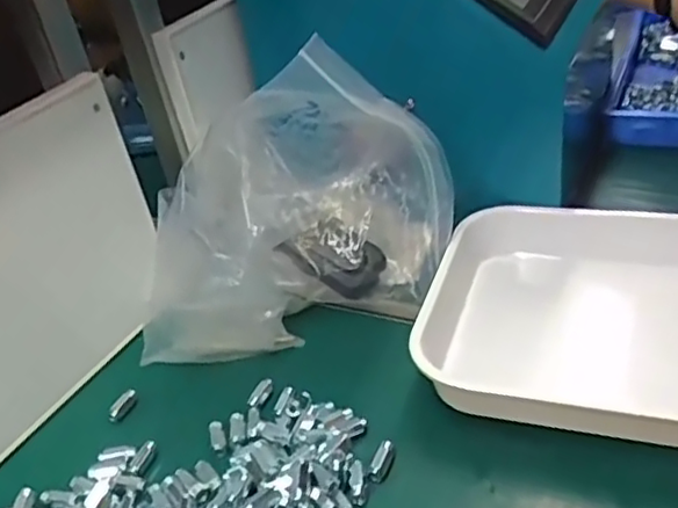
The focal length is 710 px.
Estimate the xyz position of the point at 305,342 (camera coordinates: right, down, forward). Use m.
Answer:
(-0.028, 0.074, 0.592)

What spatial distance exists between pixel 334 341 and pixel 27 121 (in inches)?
11.99

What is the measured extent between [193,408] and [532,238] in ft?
1.067

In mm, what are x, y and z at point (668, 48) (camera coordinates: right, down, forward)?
(445, -278, 960)

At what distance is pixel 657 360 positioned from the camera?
0.629 meters

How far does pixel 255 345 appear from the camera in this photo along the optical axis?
23.07 inches

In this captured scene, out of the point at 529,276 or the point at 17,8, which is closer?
the point at 17,8

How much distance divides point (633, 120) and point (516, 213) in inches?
9.27

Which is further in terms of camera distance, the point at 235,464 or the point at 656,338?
the point at 656,338

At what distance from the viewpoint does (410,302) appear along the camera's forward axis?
0.613m

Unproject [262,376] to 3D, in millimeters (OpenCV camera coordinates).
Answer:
(-59, 96, 556)

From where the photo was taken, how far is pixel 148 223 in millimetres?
637

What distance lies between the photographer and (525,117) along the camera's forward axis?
0.715 m

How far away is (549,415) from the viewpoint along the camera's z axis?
453 millimetres

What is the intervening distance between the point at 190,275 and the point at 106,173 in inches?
5.15

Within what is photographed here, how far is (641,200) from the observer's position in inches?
28.40

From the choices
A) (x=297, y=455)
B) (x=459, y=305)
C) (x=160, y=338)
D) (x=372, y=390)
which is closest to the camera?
(x=297, y=455)

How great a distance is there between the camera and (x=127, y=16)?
61.1 centimetres

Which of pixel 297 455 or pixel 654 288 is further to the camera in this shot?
pixel 654 288

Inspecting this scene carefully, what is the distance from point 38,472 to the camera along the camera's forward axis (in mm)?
511

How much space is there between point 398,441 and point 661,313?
0.913 ft

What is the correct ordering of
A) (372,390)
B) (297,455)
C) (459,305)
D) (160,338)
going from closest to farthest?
(297,455) → (372,390) → (160,338) → (459,305)

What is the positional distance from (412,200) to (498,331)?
154 millimetres
